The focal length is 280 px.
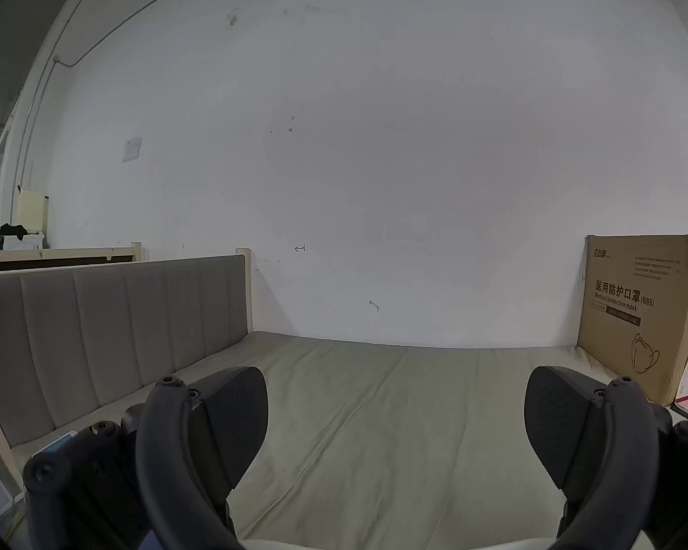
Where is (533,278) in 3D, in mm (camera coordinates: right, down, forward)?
(777, 32, 982)

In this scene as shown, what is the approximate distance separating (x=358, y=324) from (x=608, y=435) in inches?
46.03

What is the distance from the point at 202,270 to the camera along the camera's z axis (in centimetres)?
96.9

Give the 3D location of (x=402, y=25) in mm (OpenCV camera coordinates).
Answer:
(229, -1211, 981)

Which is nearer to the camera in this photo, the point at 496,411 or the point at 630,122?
the point at 496,411

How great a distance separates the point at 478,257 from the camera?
103.5 centimetres

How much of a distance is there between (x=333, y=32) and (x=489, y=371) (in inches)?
66.26

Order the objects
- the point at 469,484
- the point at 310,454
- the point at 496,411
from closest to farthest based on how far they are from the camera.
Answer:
the point at 469,484
the point at 310,454
the point at 496,411

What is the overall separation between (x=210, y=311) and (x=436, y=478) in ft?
3.01

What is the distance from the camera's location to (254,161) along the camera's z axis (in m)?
1.24

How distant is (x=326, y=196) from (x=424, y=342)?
0.74 m

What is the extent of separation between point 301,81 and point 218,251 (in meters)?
0.93

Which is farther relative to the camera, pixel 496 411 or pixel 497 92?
pixel 497 92

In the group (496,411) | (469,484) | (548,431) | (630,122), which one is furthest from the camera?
(630,122)

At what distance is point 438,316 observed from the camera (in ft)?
3.61

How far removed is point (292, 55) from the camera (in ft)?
3.74

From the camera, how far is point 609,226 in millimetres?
846

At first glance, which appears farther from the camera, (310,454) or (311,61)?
(311,61)

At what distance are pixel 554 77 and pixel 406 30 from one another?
76.5 centimetres

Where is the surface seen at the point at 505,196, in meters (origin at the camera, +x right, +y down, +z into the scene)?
(0.651, -0.317, 0.976)

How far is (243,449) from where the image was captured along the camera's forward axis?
8.2cm

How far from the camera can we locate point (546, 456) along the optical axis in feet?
0.20

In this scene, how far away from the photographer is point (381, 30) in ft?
3.32
